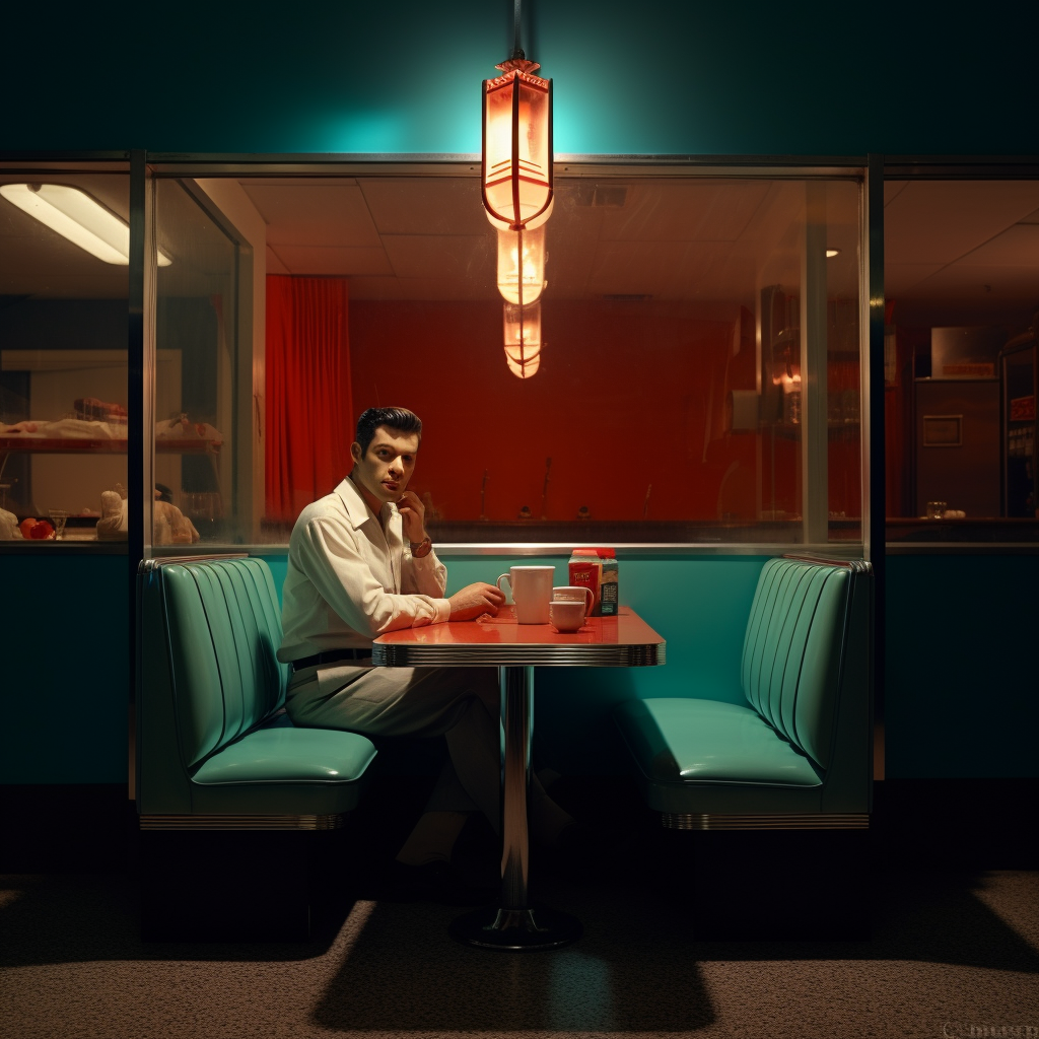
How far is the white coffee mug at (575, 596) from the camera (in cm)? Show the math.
Opposite edges: (553, 587), (593, 605)
Physical size ≈ 10.5 cm
Size in pixels = √((593 − 553)² + (605 − 587)²) = 44 px
Focal length ≈ 970 px
Depth = focal length × physical size / size in pixels = 970 × 10.5 / 44 = 231.5 cm
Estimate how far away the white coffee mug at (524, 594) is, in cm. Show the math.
Opposite edges: (525, 566), (525, 623)
Physical size ≈ 14.6 cm
Size in pixels = 623 − 566 = 57 px
Depth = focal length × physical size / size in pixels = 970 × 14.6 / 57 = 248.5 cm
